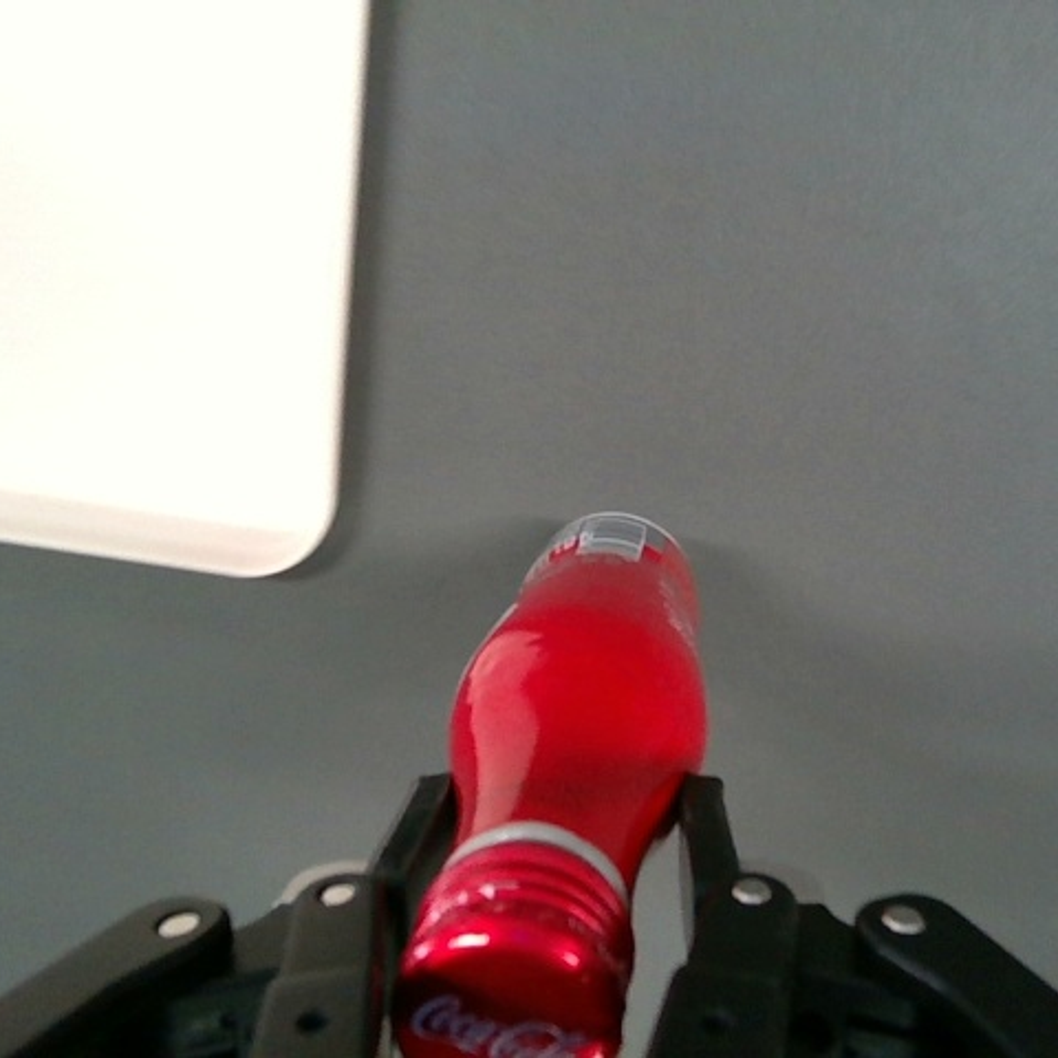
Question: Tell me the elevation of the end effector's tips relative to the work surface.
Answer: 180 mm

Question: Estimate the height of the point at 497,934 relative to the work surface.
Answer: 232 mm

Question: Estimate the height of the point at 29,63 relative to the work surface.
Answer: 0 mm

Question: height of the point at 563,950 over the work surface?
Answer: 232 mm

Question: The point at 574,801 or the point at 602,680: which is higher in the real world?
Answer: the point at 574,801

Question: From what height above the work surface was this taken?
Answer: 319 mm

